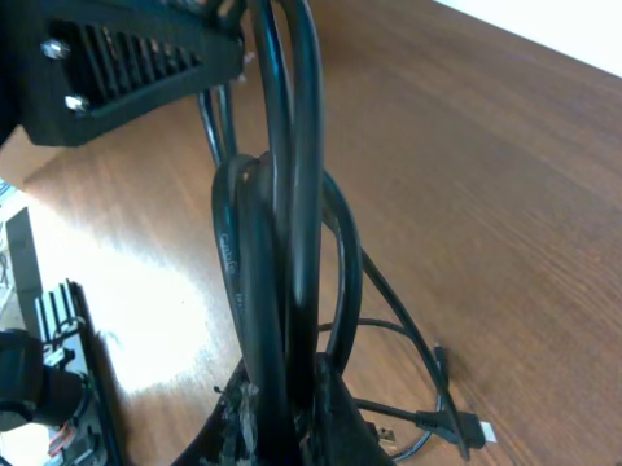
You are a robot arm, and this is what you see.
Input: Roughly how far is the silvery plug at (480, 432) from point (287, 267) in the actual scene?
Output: 372 mm
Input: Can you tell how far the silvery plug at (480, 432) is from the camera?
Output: 381 mm
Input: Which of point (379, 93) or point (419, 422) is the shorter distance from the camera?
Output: point (419, 422)
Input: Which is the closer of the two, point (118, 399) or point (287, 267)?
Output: point (287, 267)
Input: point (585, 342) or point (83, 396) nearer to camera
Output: point (585, 342)
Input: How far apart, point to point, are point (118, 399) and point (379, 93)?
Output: 557 mm
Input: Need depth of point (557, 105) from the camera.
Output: 529 mm
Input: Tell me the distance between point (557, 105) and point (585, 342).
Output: 295 mm
